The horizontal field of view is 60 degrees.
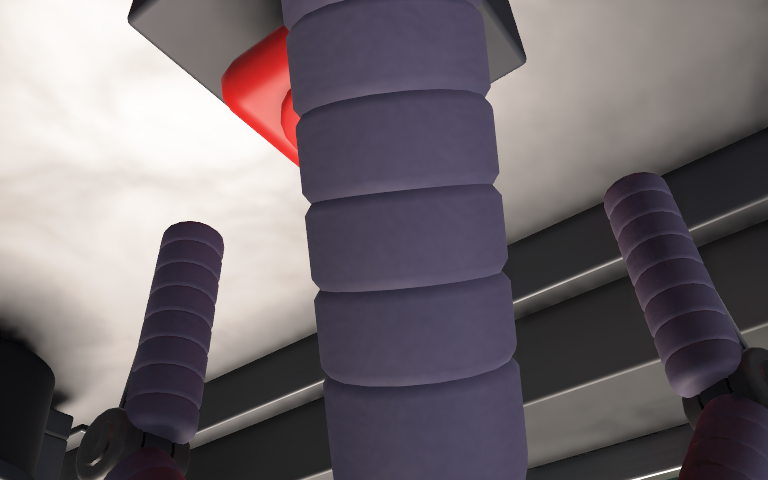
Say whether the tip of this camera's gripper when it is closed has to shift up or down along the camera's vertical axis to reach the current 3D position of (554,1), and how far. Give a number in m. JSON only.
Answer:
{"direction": "up", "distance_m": 0.056}

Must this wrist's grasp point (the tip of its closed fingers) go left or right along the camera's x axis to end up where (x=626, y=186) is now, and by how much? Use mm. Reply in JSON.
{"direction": "right", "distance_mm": 49}

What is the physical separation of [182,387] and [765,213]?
0.802ft

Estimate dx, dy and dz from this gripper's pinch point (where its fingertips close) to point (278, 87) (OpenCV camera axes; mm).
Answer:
(-28, -12, 29)

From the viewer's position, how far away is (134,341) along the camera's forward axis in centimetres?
38.0

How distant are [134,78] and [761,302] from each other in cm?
25.1

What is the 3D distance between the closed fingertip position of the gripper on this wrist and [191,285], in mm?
56

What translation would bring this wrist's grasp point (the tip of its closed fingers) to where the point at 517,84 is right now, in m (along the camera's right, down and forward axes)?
(0.048, -0.034, 0.124)

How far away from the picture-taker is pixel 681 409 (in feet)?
1.025

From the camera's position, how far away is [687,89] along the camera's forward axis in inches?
10.26

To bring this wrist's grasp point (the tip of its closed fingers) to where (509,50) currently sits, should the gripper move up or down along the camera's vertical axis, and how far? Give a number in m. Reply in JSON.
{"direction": "up", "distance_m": 0.029}

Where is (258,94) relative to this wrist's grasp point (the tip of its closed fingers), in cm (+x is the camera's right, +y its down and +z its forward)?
(-3.3, -1.0, 3.1)

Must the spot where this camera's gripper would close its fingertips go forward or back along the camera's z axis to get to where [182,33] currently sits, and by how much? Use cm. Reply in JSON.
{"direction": "forward", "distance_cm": 5.0}

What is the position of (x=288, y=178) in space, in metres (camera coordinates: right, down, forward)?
(-0.041, -0.026, 0.286)

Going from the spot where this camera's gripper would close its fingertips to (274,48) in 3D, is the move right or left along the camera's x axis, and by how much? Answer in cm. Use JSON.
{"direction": "left", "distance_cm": 2.8}

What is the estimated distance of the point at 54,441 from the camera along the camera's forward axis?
0.410 m

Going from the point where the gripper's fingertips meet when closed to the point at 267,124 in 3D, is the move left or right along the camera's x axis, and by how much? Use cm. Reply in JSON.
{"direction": "left", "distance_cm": 3.2}

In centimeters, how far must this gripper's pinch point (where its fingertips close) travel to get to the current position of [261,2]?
6.8

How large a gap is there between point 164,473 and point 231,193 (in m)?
0.189

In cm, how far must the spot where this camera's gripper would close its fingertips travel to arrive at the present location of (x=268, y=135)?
5.3
